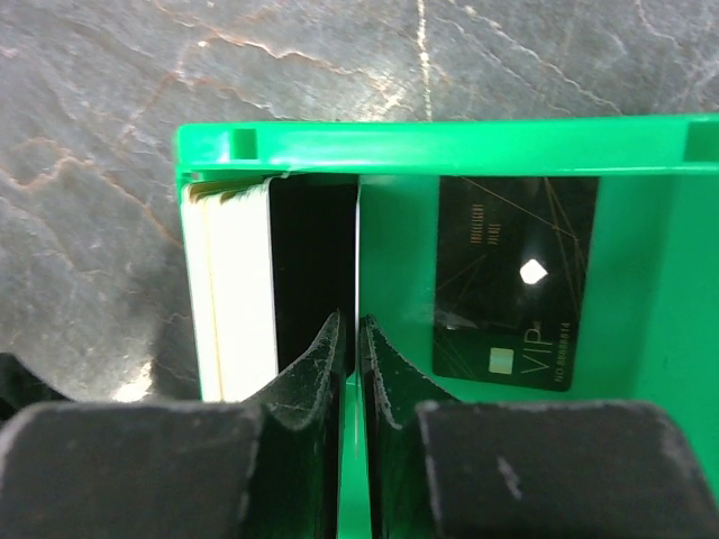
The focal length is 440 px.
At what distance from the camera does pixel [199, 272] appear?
Depth: 13.2 cm.
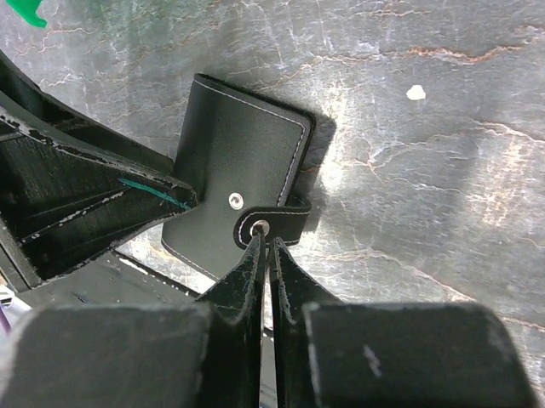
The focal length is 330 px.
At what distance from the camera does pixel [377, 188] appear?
Depth: 15.9 cm.
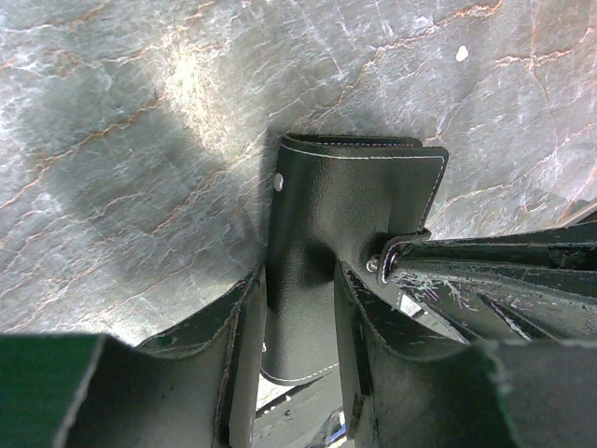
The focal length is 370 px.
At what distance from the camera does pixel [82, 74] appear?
Depth: 9.3 cm.
